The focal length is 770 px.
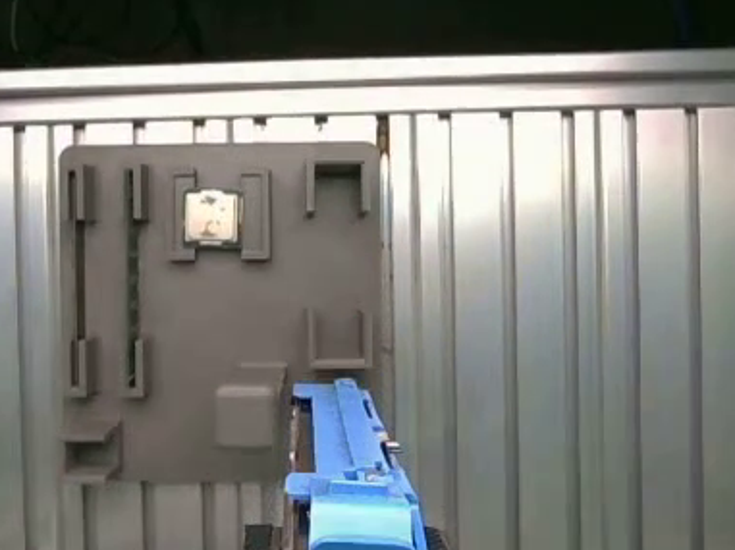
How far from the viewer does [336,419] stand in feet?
0.668

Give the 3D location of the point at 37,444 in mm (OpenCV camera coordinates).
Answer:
(-217, 112, 484)

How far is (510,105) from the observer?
0.498 meters

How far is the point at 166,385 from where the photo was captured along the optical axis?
0.481m

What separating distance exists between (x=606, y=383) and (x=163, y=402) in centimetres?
28.6

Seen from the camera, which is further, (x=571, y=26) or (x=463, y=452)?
(x=571, y=26)

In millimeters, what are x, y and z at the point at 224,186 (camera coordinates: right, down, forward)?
(-90, -56, 476)

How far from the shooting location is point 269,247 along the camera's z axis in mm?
473

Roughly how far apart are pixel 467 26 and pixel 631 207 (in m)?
0.915

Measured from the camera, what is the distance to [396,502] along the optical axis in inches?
5.40

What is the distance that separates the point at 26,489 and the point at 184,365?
136mm

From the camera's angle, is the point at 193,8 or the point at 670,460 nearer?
the point at 670,460

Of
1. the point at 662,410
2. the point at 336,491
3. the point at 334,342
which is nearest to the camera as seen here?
the point at 336,491

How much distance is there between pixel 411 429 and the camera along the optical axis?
49.9cm

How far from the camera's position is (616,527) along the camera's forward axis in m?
0.507

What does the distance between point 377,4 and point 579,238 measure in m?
0.935

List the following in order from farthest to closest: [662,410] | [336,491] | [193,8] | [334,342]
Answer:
[193,8] → [662,410] → [334,342] → [336,491]

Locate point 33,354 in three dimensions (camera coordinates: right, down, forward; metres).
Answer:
(-0.219, 0.052, 0.483)

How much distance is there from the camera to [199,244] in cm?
47.0

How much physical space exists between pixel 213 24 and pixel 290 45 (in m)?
0.139

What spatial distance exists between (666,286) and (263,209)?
0.864 feet

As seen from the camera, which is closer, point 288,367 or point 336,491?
point 336,491

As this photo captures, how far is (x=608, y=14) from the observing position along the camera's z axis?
53.29 inches
